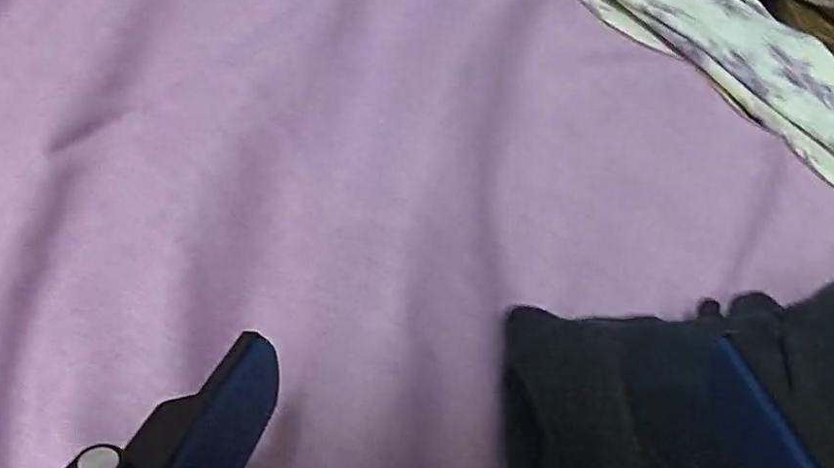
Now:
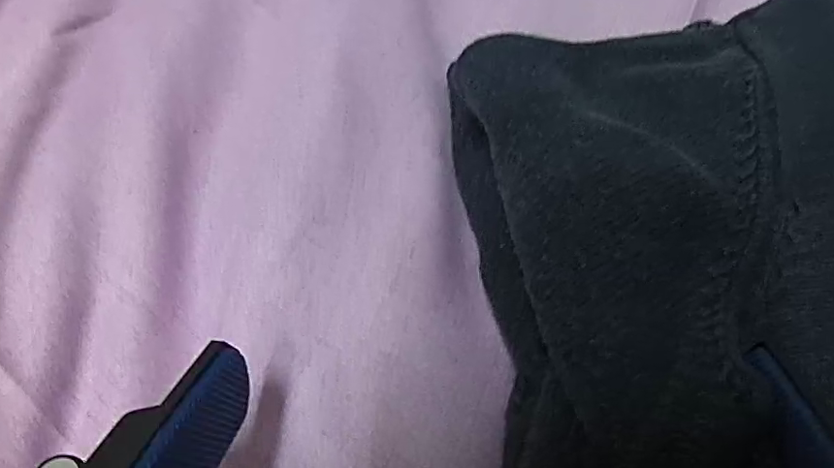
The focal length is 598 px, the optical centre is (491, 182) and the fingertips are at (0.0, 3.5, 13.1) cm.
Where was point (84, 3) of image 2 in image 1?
[88, 104]
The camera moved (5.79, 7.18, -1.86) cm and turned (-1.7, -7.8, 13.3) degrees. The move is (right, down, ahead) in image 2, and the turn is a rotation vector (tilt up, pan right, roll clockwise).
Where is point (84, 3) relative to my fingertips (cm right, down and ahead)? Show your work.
Same point in image 1: (88, 104)
Lens distortion: too large to triangulate
Estimated depth: about 20.9 cm
Right of the camera: about -17.9 cm
Down from the camera: about -7.9 cm
From the fingertips = (right, down, depth) - fingertips = (-17.9, -7.9, 20.9) - (0.0, 3.5, 13.1) = (-17.9, -11.4, 7.8) cm
Would closing now pinch that exact spot? no
